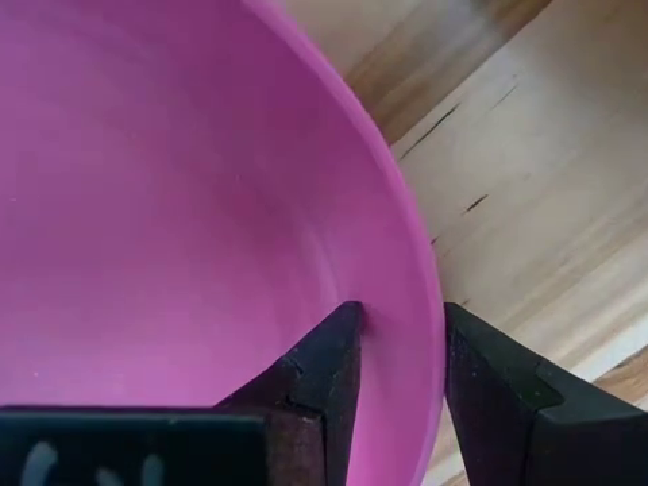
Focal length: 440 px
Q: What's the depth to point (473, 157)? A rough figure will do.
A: 4 inches
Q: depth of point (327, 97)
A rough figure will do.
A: 3 inches
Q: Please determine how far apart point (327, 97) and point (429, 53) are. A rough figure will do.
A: 1 inch
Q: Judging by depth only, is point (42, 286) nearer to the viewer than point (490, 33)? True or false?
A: false
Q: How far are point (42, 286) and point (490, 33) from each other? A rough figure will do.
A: 5 inches
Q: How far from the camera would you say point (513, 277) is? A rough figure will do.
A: 4 inches
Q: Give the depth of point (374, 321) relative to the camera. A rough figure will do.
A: 4 inches
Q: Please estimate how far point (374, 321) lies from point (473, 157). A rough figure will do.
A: 2 inches
